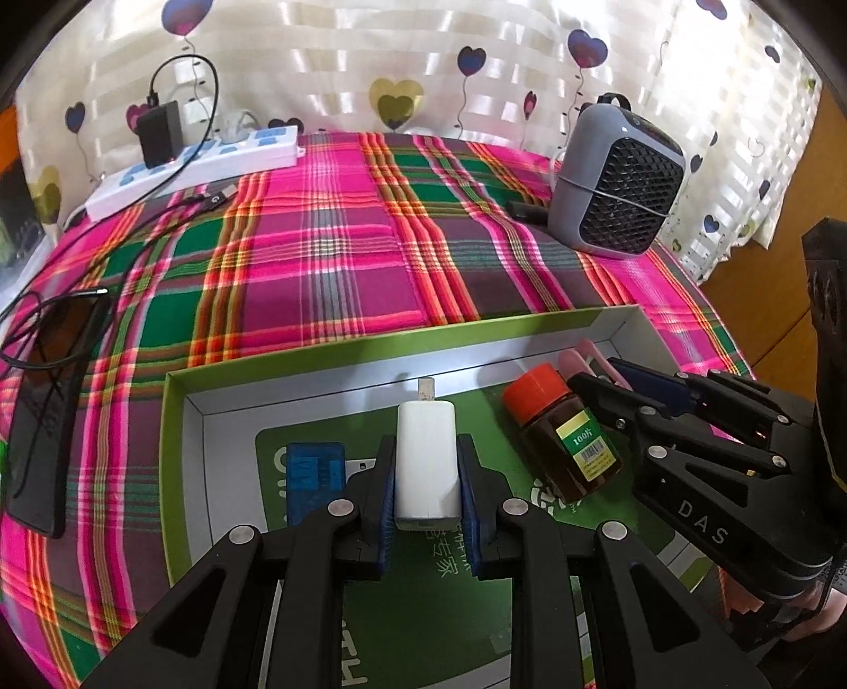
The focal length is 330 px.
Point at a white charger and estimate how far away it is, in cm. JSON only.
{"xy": [427, 491], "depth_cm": 9.0}
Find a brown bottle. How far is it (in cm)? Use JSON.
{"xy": [571, 453], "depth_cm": 10.9}
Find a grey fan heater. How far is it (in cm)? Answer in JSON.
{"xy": [619, 180], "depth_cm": 18.0}
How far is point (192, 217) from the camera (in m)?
0.20
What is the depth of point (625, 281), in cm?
24.3
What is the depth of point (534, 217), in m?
0.26
